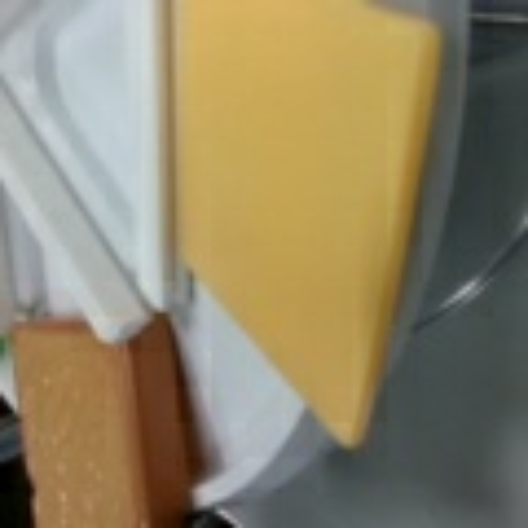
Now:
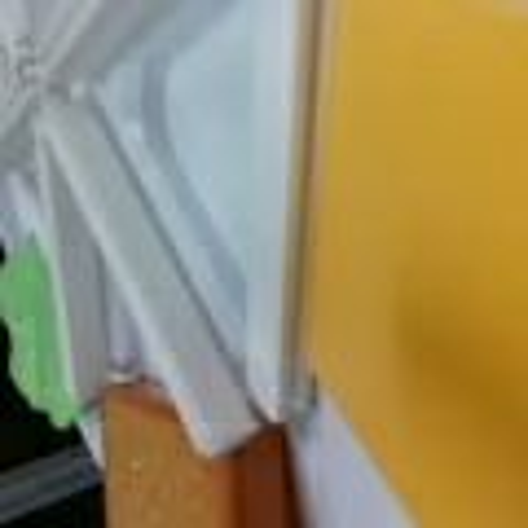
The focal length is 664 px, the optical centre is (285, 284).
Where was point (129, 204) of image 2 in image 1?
[29, 150]
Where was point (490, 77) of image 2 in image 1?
[273, 26]
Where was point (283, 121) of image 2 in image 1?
[150, 66]
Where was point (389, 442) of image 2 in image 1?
[240, 295]
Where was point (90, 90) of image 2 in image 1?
out of view
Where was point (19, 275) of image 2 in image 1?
out of view
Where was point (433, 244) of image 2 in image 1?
[254, 143]
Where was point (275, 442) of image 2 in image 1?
[164, 335]
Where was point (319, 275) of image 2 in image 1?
[186, 186]
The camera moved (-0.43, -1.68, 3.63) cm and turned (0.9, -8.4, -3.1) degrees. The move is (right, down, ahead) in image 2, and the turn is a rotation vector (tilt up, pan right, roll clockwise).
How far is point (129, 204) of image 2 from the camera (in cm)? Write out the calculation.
Same point in image 1: (29, 150)
Lens distortion: small
Corrected for the turn = (29, 150) rotated by (-0.9, 8.4, 3.1) degrees = (143, 156)
Parallax in y = 156 - 204 = -48 px
Pixels from centre = 156 - 284 = -128 px
Depth = (focal length · move down - pixels from centre · move ahead) / parallax = (664 · (-1.68) - (-128) · 3.63) / (-48) = (-1115.52 - (-464.64)) / (-48) = -650.88 / (-48) = 13.6 cm
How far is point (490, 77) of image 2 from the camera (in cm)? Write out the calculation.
Same point in image 1: (273, 26)
Lens distortion: small
Corrected for the turn = (273, 26) rotated by (-0.9, 8.4, 3.1) degrees = (384, 38)
Parallax in x = 384 - 490 = -106 px
Pixels from centre = 384 - 285 = 99 px
Depth = (focal length · move right - pixels from centre · move ahead) / parallax = (664 · (-0.43) - 99 · 3.63) / (-106) = (-285.52 - 359.37) / (-106) = -644.89 / (-106) = 6.1 cm
